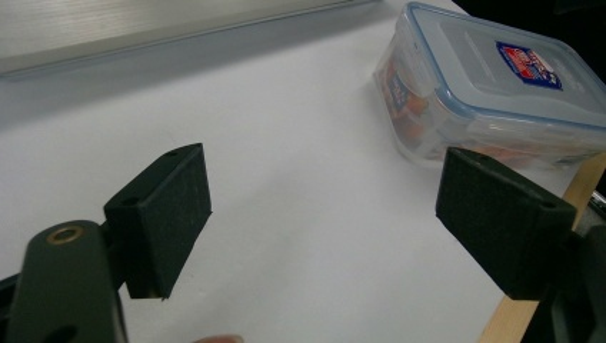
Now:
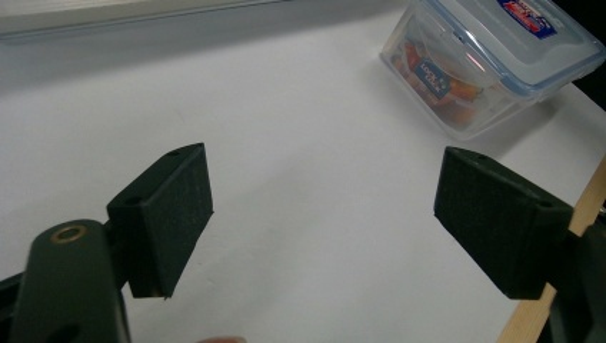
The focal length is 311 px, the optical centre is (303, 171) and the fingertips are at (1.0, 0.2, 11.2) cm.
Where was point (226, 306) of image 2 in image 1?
[219, 312]
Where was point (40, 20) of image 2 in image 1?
[39, 57]
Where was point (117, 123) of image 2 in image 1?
[112, 147]
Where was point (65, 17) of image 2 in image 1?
[62, 53]
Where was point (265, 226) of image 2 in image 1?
[256, 235]
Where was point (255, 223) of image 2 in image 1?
[246, 232]
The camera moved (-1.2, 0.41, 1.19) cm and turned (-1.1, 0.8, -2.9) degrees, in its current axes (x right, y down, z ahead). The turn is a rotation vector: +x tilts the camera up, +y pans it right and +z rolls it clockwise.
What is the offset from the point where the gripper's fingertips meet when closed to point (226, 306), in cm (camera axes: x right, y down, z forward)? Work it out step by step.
Same point in image 1: (219, 312)
Lens distortion: small
Corrected for the turn = (219, 312) rotated by (1.1, -0.8, 2.9) degrees = (208, 301)
Disparity in x = 208 - 226 = -18 px
Pixels from centre = 208 - 303 = -95 px
Depth = (focal length * move right - pixels from centre * move ahead) / disparity = (311 * (-1.2) - (-95) * 1.19) / (-18) = (-373.2 - (-113.05)) / (-18) = -260.15 / (-18) = 14.5 cm
Right of the camera = (x - centre x) * depth / focal length = (226 - 303) * 14.5 / 311 = -3.6 cm
Down from the camera = (y - centre y) * depth / focal length = (306 - 171) * 14.5 / 311 = 6.3 cm
From the fingertips = (right, down, depth) - fingertips = (-3.6, 6.3, 14.5) - (1.0, 0.2, 11.2) = (-4.6, 6.1, 3.3) cm
Is that point where the fingertips would close? no
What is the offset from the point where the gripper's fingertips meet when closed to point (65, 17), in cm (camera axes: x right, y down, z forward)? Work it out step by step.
Same point in image 1: (62, 53)
Lens distortion: small
Corrected for the turn = (62, 53) rotated by (1.1, -0.8, 2.9) degrees = (60, 32)
Disparity in y = 32 - 17 = 15 px
Pixels from centre = 32 - 171 = -139 px
Depth = (focal length * move down - pixels from centre * move ahead) / disparity = (311 * 0.41 - (-139) * 1.19) / 15 = (127.51 - (-165.41)) / 15 = 292.92 / 15 = 19.5 cm
Right of the camera: about -15.1 cm
Down from the camera: about -9.8 cm
From the fingertips = (right, down, depth) - fingertips = (-15.1, -9.8, 19.5) - (1.0, 0.2, 11.2) = (-16.1, -10.0, 8.3) cm
Is that point where the fingertips would close? no
